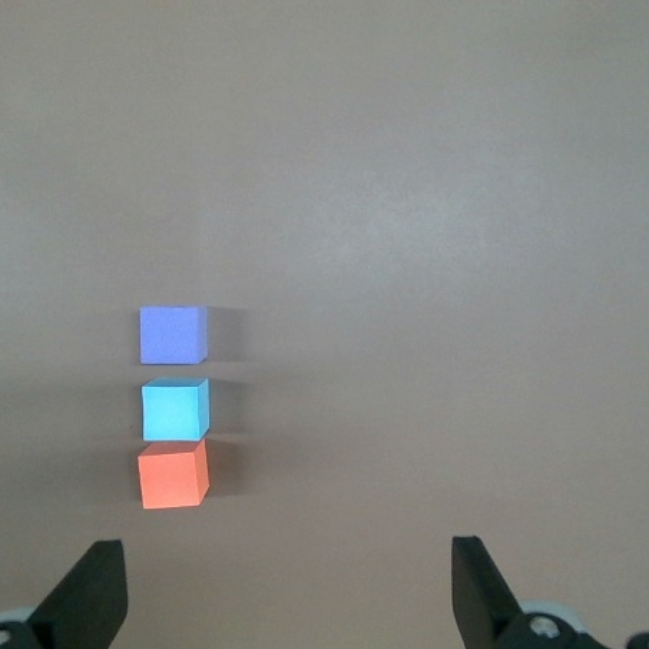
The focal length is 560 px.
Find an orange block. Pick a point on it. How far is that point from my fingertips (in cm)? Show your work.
Where the fingertips would meet: pixel (289, 548), depth ≈ 16.4 cm
Orange block: pixel (171, 466), depth ≈ 60.4 cm
Forward = object depth - fingertip depth = 60.4 - 16.4 = 44.0 cm
Right of the fingertips ≈ -15.8 cm
Down from the fingertips ≈ 7.2 cm
Distance = √(forward² + right² + down²) = √(44.0² + (-15.8)² + 7.2²) = 47.3 cm
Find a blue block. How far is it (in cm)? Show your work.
Location: (176, 404)
Edges: (143, 409), (208, 409)
Size in pixels = 208 - 143 = 65 px
Real size ≈ 7.0 cm
Distance from the camera = focal length · real size / size in pixels = 560 · 7.0 / 65 = 60.3 cm
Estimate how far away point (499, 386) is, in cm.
66.0
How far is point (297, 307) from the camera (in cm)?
64.6
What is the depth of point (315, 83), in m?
0.617
